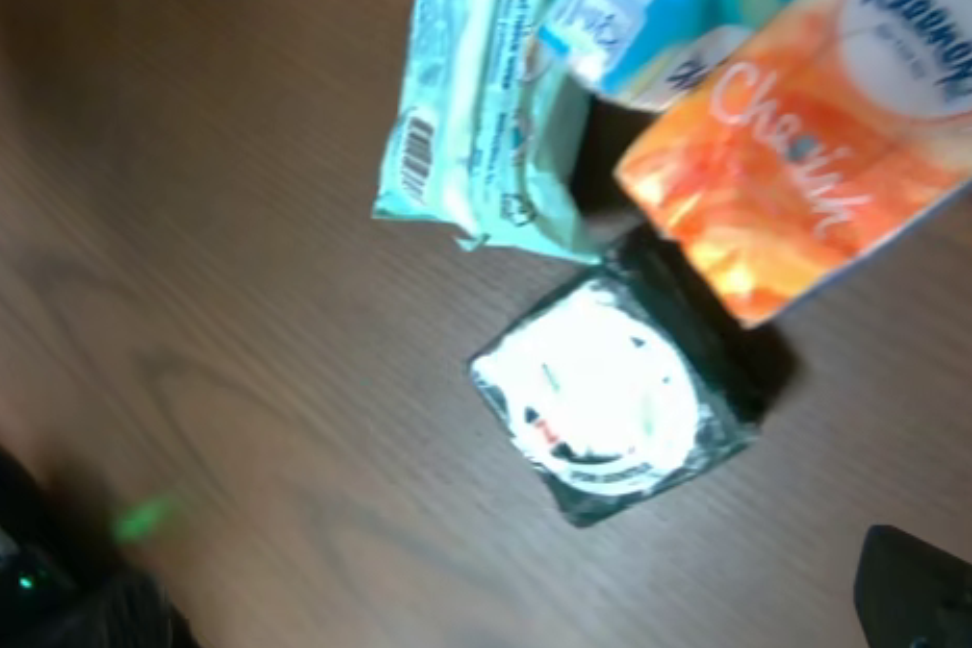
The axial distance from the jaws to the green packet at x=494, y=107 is 10.0 centimetres.
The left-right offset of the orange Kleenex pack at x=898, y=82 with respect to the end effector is 7.8 centimetres to the right.
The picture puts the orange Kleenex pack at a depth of 12.8 centimetres.
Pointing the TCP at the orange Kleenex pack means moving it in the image up.
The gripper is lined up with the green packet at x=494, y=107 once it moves 0.0 centimetres to the right and 5.9 centimetres up.
